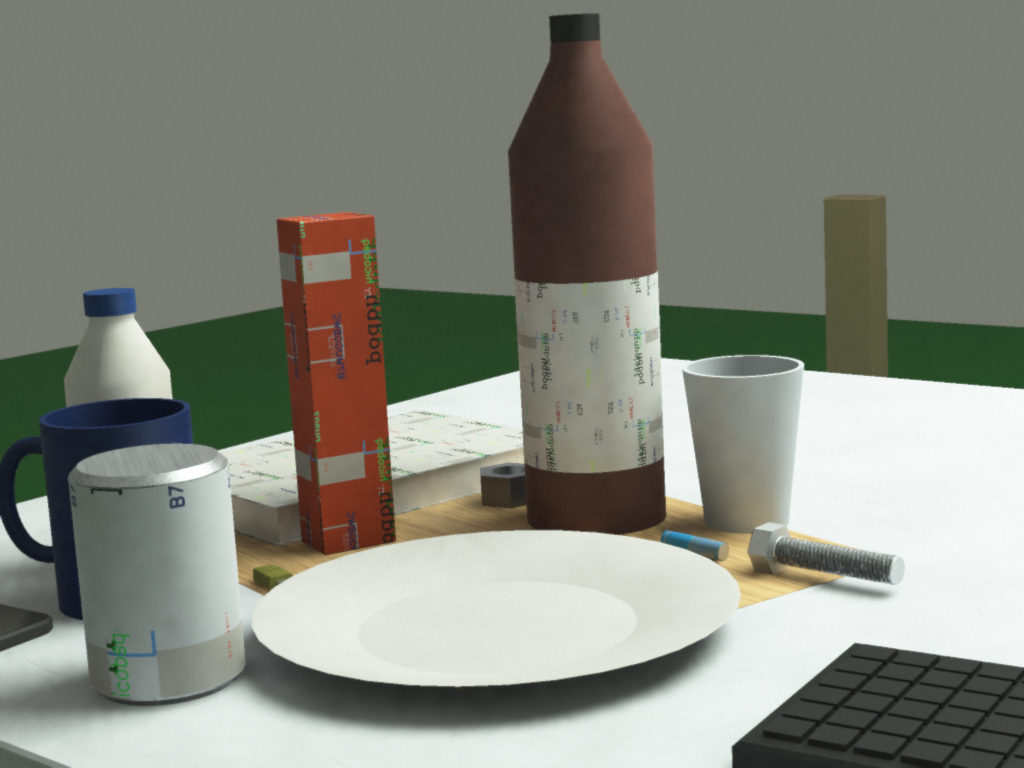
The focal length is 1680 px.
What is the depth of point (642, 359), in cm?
101.0
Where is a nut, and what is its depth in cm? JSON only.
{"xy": [503, 485], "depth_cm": 109.3}
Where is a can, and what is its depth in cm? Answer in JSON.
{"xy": [157, 573], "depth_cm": 76.5}
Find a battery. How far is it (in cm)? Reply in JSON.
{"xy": [697, 545], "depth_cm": 96.2}
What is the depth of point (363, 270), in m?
0.994
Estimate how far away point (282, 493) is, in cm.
106.3
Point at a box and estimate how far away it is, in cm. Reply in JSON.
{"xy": [337, 380], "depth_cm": 99.6}
